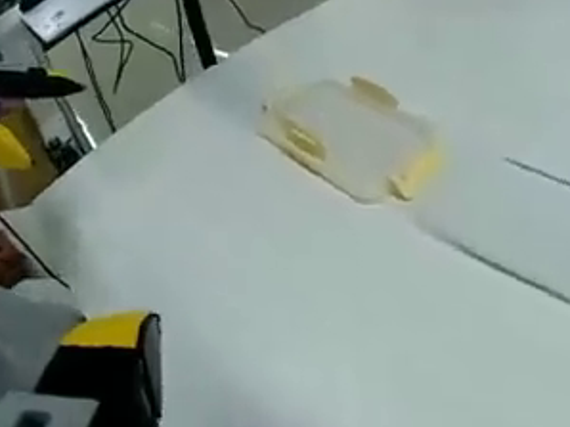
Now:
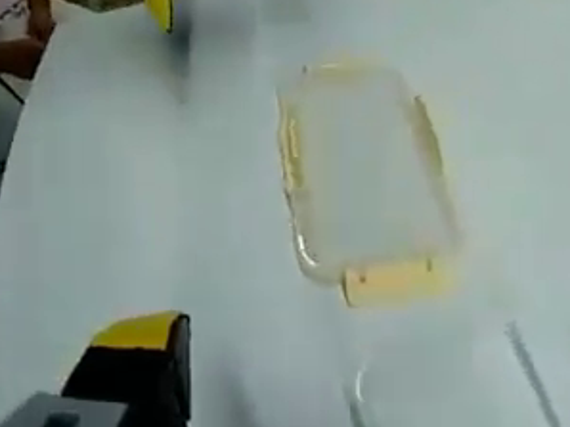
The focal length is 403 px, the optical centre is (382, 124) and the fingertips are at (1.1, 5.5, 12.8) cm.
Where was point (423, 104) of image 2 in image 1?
[361, 79]
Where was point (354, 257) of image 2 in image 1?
[385, 170]
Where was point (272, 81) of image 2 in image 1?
[246, 129]
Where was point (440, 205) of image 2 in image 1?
[408, 125]
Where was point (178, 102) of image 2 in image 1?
[192, 178]
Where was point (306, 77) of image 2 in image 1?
[271, 110]
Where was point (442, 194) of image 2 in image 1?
[405, 116]
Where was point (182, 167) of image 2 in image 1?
[234, 207]
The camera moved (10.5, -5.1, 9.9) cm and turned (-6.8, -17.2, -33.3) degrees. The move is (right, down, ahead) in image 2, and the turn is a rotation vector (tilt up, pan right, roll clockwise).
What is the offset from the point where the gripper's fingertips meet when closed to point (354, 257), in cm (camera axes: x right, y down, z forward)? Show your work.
Match in image 1: (385, 170)
Lens distortion: small
Without the rotation = (385, 170) rotated by (6.8, 17.2, 33.3) degrees = (489, 154)
Disparity in x = 489 - 354 = 135 px
Pixels from centre = 489 - 382 = 107 px
Depth = (focal length * move right - pixels from centre * move ahead) / disparity = (403 * 10.5 - 107 * 9.9) / 135 = (4231.5 - 1059.3) / 135 = 3172.2 / 135 = 23.5 cm
Right of the camera ~ -1.7 cm
Down from the camera ~ 8.0 cm
Offset = (right, down, depth) - fingertips = (-1.7, 8.0, 23.5) - (1.1, 5.5, 12.8) = (-2.8, 2.5, 10.7) cm
Between the fingers? no
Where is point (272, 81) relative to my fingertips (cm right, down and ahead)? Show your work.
Match in image 1: (246, 129)
Lens distortion: small
Without the rotation = (246, 129) rotated by (6.8, 17.2, 33.3) degrees = (397, 45)
Disparity in x = 397 - 272 = 125 px
Pixels from centre = 397 - 382 = 15 px
Depth = (focal length * move right - pixels from centre * move ahead) / disparity = (403 * 10.5 - 15 * 9.9) / 125 = (4231.5 - 148.5) / 125 = 4083 / 125 = 32.7 cm
Right of the camera ~ -9.2 cm
Down from the camera ~ -3.6 cm
Offset = (right, down, depth) - fingertips = (-9.2, -3.6, 32.7) - (1.1, 5.5, 12.8) = (-10.3, -9.1, 19.9) cm
Between the fingers? no
